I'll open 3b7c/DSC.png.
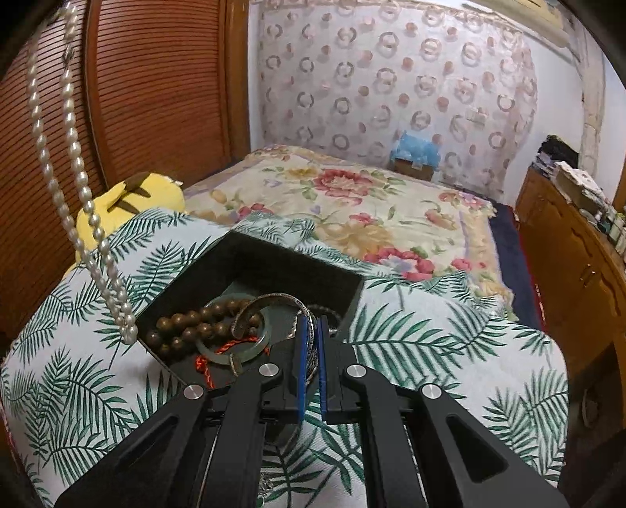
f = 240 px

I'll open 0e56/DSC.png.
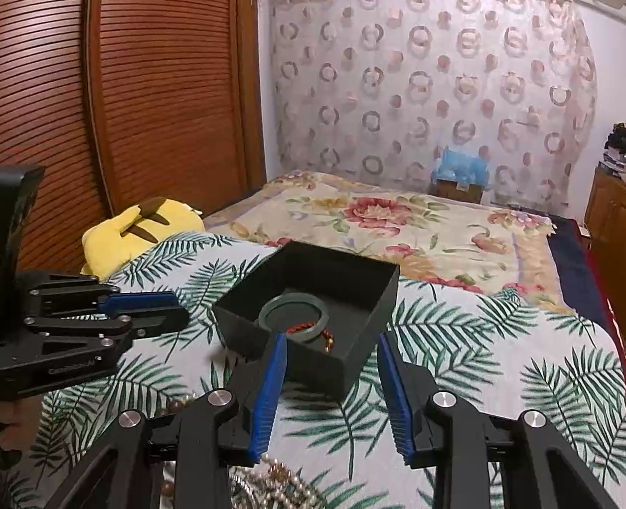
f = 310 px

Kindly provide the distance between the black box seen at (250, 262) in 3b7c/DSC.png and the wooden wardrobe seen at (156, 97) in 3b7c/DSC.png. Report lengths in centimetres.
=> A straight line from the black box seen at (250, 262) in 3b7c/DSC.png to the wooden wardrobe seen at (156, 97) in 3b7c/DSC.png would be 96.5 cm long.
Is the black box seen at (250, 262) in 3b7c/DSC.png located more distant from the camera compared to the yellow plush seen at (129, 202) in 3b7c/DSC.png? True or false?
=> False
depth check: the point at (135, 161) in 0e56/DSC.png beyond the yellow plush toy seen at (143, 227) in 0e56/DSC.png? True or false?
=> True
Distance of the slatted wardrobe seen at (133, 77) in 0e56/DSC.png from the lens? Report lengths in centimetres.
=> By my estimate, the slatted wardrobe seen at (133, 77) in 0e56/DSC.png is 76.4 cm from the camera.
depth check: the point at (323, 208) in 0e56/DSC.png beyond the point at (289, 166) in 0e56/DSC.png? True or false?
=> False
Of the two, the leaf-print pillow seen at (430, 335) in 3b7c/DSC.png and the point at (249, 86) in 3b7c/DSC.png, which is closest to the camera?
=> Of the leaf-print pillow seen at (430, 335) in 3b7c/DSC.png and the point at (249, 86) in 3b7c/DSC.png, the one in front from the camera's view is the leaf-print pillow seen at (430, 335) in 3b7c/DSC.png.
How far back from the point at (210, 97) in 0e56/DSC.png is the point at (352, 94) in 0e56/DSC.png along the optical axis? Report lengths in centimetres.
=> How much farther the point at (352, 94) in 0e56/DSC.png is than the point at (210, 97) in 0e56/DSC.png from the camera: 80.8 cm.
